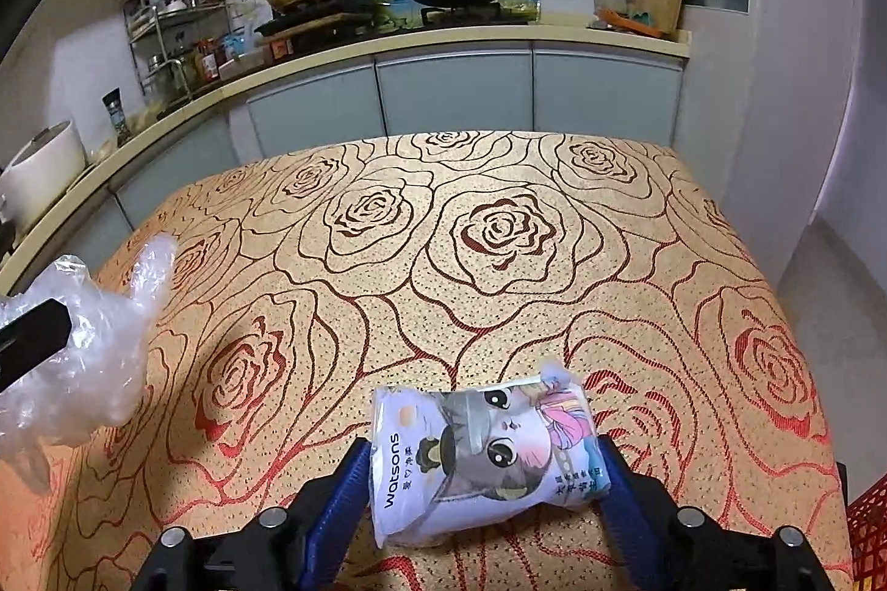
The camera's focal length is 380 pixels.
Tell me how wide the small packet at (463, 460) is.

Measured across, the small packet at (463, 460) comes to 3.8 centimeters.

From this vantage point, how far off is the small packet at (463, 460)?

Seen from the camera, the small packet at (463, 460) lies at a depth of 9.5 centimeters.

